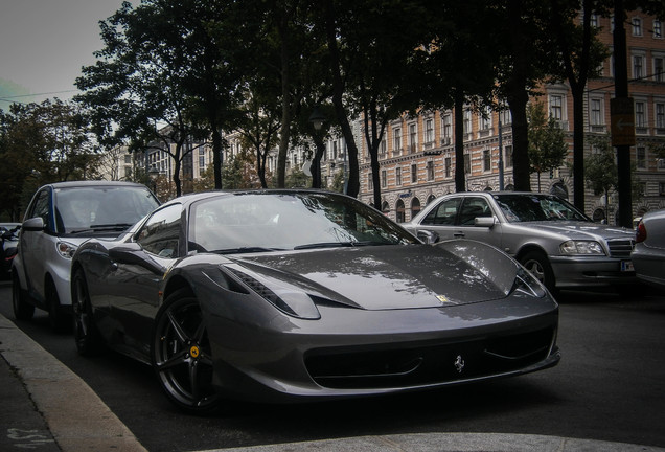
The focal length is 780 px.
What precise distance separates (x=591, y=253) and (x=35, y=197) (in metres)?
7.25

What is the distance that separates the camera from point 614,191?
55.3m

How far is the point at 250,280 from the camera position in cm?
392

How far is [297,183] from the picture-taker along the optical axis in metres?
72.1

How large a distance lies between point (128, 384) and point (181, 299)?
136cm

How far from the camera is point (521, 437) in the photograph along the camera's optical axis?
3.37 metres

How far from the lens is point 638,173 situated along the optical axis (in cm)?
6025

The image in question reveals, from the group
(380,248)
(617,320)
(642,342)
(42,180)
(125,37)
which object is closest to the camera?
(380,248)

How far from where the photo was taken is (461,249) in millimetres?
4926

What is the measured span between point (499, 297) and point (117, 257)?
8.57ft

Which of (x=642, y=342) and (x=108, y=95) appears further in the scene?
(x=108, y=95)

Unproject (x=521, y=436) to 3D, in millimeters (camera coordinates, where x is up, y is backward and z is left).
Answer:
(-912, -3383, -817)

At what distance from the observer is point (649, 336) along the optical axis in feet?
23.0

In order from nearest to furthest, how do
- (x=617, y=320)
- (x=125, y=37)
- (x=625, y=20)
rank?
(x=617, y=320), (x=625, y=20), (x=125, y=37)

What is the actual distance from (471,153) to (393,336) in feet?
199

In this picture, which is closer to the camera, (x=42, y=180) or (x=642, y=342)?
(x=642, y=342)

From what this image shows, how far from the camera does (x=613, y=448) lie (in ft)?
10.6

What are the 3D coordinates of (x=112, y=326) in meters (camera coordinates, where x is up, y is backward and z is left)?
(-0.73, -5.67, 1.60)

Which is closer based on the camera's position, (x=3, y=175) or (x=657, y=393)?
(x=657, y=393)

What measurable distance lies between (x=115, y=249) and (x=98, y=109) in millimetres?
32423

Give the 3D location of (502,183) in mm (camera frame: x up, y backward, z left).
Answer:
(2485, -45844, -9971)

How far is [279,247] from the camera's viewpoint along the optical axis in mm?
4676

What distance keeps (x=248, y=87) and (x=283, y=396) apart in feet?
106
